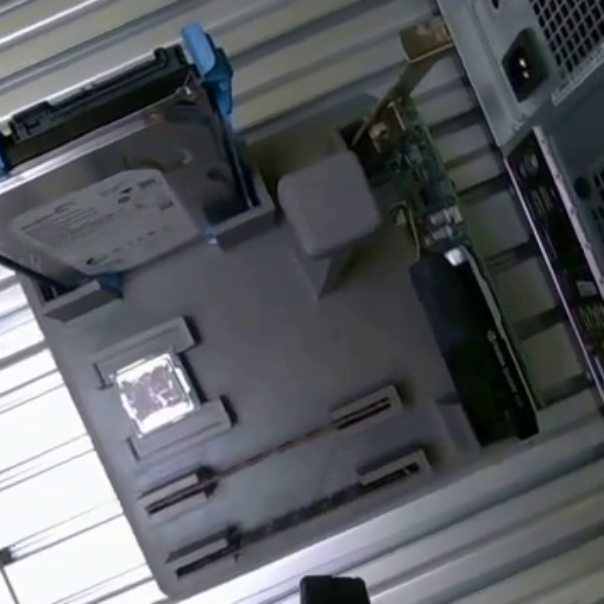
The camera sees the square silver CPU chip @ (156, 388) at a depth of 34.9 cm.
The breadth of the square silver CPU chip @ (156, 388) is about 3.7 cm.
